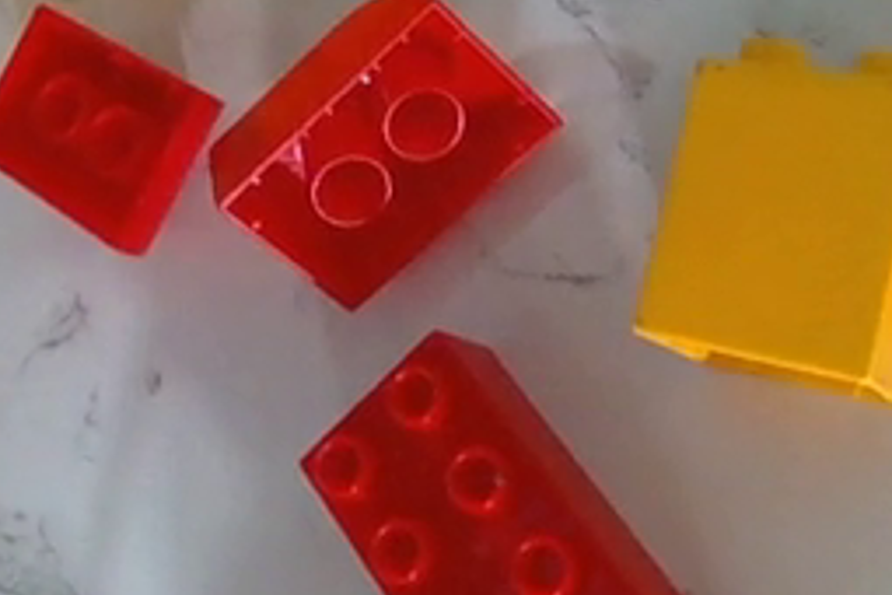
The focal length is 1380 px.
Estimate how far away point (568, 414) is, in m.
0.22
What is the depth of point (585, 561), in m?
0.19
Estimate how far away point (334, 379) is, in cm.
24.0
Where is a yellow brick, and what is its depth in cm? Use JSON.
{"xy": [799, 260], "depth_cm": 17.3}
